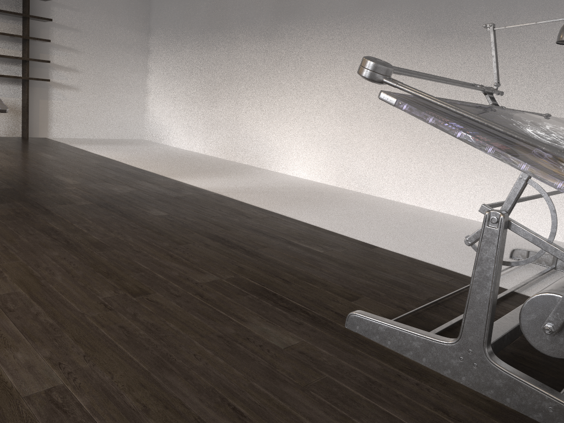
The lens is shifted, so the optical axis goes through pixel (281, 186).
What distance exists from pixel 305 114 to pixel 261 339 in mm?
4031

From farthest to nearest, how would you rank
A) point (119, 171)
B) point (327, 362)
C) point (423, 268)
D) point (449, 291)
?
point (119, 171) > point (423, 268) > point (449, 291) > point (327, 362)

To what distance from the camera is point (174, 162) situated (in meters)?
5.83

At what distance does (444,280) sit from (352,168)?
8.61 ft

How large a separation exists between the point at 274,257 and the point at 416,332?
111 centimetres

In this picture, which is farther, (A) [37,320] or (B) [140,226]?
(B) [140,226]

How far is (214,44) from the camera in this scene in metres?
6.62

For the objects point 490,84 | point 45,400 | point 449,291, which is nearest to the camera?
point 45,400

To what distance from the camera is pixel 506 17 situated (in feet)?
12.9

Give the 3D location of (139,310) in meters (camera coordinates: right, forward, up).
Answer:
(-0.55, 1.88, -0.48)

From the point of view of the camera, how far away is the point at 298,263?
2.62 metres

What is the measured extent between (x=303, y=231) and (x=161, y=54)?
5.29 m

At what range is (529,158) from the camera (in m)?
1.35

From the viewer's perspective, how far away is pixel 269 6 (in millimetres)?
5842

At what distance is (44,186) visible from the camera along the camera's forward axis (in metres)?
3.83

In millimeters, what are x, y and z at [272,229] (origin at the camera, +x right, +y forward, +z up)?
(-61, 3257, -290)

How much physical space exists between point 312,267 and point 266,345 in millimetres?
889

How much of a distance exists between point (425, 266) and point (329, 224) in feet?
3.00

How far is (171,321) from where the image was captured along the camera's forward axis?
1.82m

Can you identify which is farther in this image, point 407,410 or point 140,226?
point 140,226

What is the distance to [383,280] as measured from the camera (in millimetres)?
2495

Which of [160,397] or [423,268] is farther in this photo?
[423,268]

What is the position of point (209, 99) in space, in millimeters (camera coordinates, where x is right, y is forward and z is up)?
(-1004, 6762, 1201)
